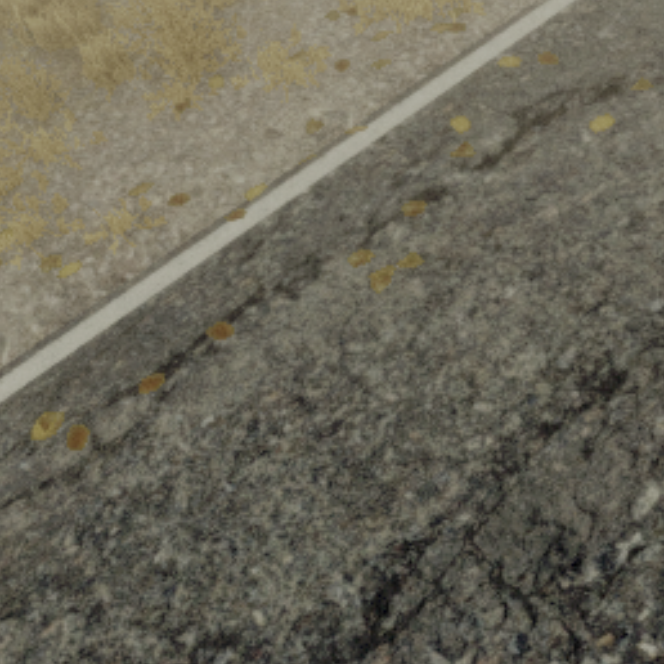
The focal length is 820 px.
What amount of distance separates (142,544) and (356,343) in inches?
53.4

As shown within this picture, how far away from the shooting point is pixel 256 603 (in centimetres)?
359

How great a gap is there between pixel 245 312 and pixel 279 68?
2.30 m

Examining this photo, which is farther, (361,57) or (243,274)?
(361,57)

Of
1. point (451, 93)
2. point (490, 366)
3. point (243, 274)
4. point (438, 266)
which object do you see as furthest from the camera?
point (451, 93)

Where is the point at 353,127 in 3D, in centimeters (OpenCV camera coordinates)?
(17, -131, 531)

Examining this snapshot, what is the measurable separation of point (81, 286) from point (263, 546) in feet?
7.50

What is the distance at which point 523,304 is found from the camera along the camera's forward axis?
406 centimetres

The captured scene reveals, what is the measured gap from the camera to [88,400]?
4.56 metres

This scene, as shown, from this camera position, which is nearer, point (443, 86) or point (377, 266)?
point (377, 266)

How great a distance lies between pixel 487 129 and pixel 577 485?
2.39 m

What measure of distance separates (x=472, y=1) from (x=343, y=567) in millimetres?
4299

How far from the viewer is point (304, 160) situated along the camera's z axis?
5.30 metres

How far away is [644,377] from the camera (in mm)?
3628

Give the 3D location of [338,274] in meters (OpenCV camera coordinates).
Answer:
(0.07, -0.32, 4.56)

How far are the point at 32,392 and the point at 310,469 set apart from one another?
5.61 feet

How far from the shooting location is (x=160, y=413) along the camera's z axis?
4.36 meters

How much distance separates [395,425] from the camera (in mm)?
3888

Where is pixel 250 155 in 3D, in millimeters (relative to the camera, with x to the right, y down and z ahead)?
(-485, -1158, 5580)

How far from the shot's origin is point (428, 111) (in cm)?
517

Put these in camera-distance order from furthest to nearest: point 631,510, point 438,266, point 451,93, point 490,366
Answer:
point 451,93
point 438,266
point 490,366
point 631,510

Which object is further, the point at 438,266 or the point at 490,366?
the point at 438,266

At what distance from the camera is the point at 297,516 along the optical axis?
12.4 feet
